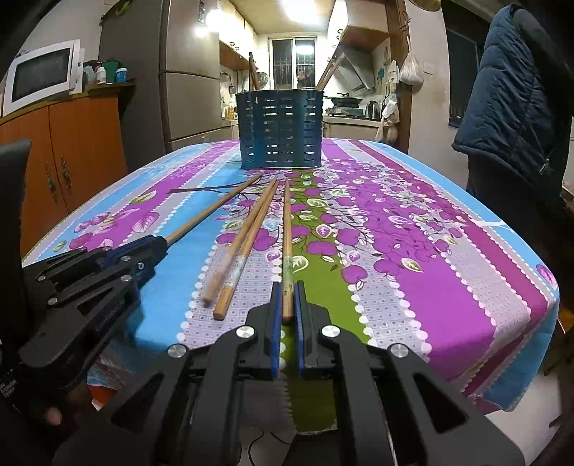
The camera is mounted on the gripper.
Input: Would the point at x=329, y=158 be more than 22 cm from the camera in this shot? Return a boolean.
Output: True
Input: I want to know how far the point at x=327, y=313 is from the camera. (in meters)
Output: ~0.096 m
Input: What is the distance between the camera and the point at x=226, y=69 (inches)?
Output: ~95.6 in
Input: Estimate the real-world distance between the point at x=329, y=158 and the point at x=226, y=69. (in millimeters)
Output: ~3170 mm
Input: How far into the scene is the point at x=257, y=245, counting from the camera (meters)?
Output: ~0.183 m
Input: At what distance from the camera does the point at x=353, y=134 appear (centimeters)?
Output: ~161.2 cm
